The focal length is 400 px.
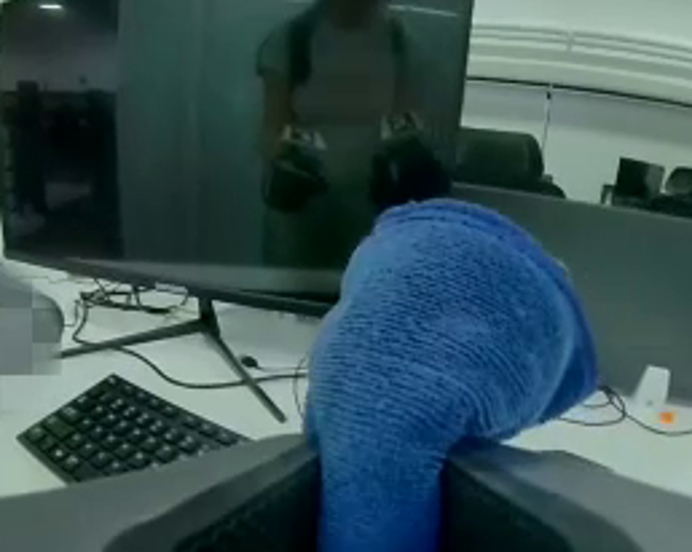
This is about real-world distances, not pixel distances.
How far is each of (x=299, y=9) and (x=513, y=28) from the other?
9.209 ft

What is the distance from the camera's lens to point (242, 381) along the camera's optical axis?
0.476m

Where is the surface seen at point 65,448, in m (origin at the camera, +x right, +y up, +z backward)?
(-0.249, -0.157, -0.315)

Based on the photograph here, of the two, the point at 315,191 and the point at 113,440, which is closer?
the point at 113,440

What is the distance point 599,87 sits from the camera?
2.698 metres

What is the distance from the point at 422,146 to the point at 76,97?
0.415 meters

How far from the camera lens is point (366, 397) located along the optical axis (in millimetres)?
85

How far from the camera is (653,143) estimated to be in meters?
2.646

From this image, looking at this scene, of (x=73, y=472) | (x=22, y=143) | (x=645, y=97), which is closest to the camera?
(x=73, y=472)

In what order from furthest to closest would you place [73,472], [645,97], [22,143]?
[645,97] → [22,143] → [73,472]

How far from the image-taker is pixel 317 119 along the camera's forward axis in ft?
1.272

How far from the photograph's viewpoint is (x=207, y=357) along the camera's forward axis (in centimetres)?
51.7

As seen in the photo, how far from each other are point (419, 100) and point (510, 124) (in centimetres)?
328.9

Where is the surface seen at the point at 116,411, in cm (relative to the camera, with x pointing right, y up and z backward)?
(-22.2, -13.4, -36.4)

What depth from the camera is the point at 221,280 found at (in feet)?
1.518

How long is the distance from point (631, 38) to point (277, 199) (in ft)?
9.692

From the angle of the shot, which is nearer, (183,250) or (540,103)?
(183,250)

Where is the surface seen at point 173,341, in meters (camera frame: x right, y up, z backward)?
(-0.237, -0.092, -0.540)

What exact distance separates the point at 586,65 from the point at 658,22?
639mm

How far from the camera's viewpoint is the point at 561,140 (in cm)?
298.8

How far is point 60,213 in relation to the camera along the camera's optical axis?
469mm

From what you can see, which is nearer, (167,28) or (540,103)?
(167,28)

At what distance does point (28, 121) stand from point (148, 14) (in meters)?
0.223
